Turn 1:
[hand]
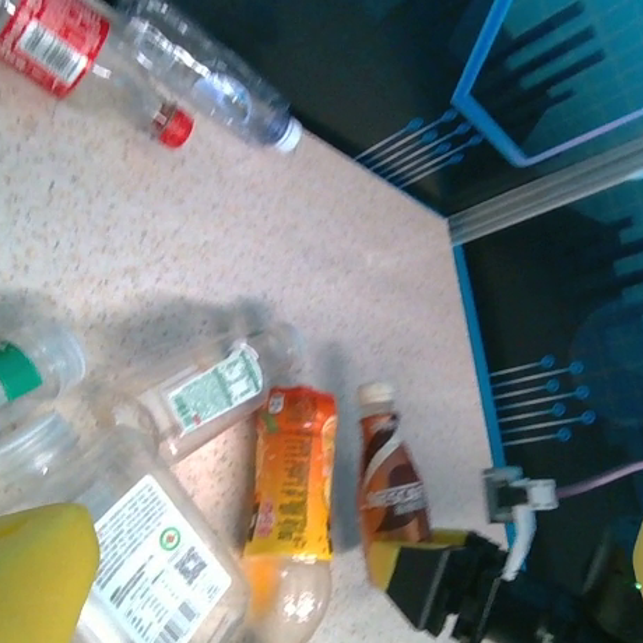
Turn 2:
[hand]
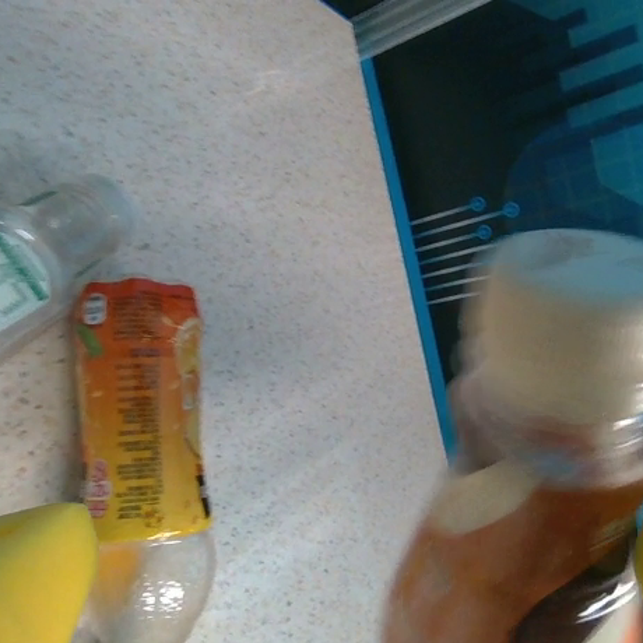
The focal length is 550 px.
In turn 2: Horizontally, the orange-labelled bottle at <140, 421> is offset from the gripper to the left.
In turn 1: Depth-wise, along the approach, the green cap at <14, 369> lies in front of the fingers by 6 inches.
